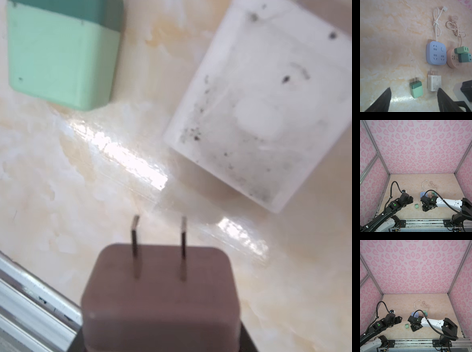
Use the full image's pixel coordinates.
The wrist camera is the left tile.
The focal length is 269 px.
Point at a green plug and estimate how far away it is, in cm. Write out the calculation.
Pixel: (63, 41)
Edges: (7, 24), (125, 24)
Apparent size = 125 − 7 = 118 px
Actual size ≈ 4.7 cm
Depth = focal length × actual size / apparent size = 269 × 4.7 / 118 = 10.7 cm
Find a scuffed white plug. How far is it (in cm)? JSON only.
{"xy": [276, 96], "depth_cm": 8.8}
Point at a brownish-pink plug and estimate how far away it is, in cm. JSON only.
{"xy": [160, 312], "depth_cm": 6.5}
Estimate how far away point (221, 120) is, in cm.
9.4
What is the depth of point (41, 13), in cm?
10.2
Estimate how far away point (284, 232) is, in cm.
13.3
